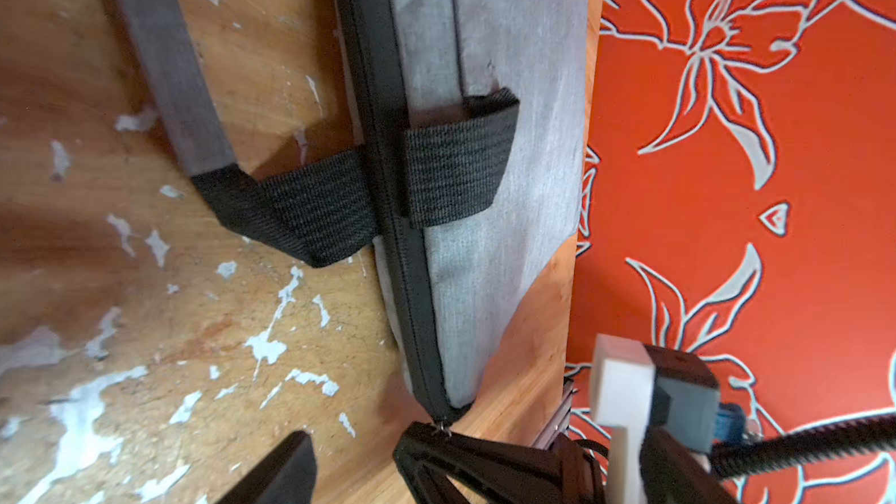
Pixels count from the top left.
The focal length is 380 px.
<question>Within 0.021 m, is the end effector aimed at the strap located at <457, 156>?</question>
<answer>Nope.</answer>
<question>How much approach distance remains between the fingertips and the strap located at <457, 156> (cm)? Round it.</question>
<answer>Approx. 9 cm.</answer>
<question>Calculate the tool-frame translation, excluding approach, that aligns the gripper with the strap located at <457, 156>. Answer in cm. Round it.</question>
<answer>1 cm left, 4 cm up.</answer>
